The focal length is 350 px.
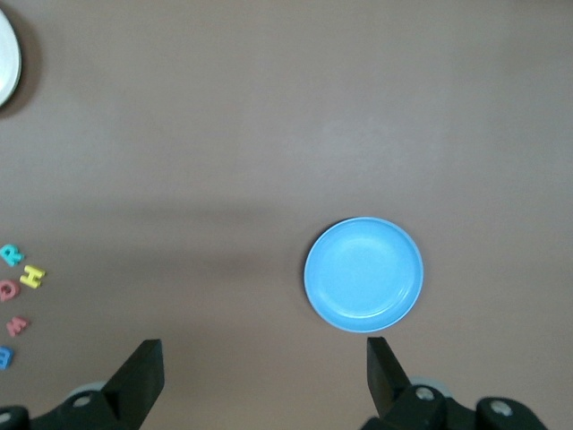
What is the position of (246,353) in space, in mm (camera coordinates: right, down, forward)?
(-75, 245, 617)

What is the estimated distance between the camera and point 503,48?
0.55 meters

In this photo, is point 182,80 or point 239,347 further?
point 239,347

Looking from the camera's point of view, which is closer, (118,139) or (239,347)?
(118,139)

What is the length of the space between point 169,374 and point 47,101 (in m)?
0.51

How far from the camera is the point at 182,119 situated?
0.57 m

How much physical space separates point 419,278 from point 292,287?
21.4 centimetres

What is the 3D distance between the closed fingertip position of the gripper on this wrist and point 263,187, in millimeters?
434

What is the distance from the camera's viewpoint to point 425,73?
1.835 feet

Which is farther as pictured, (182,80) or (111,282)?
(111,282)

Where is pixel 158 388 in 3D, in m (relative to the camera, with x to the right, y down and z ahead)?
(-0.055, 0.072, 0.144)

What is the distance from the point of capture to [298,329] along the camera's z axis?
0.61 m

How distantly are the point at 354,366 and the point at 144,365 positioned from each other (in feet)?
1.84

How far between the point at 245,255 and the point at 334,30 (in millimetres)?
397

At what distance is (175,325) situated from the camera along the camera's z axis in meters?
0.61

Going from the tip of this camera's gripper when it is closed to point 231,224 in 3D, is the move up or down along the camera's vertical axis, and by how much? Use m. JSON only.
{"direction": "up", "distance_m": 0.046}

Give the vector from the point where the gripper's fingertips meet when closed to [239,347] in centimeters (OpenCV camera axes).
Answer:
(-7.6, 17.3, 45.2)

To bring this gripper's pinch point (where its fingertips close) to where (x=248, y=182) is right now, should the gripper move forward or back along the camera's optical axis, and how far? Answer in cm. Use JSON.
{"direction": "forward", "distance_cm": 41.9}

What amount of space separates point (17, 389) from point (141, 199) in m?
0.42

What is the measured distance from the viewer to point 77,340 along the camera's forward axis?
2.024ft

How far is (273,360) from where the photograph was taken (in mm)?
619

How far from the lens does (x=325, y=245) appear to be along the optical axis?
23.02 inches

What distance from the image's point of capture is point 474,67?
55.7cm

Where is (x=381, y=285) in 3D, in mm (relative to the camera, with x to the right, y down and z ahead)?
(161, 118, 595)
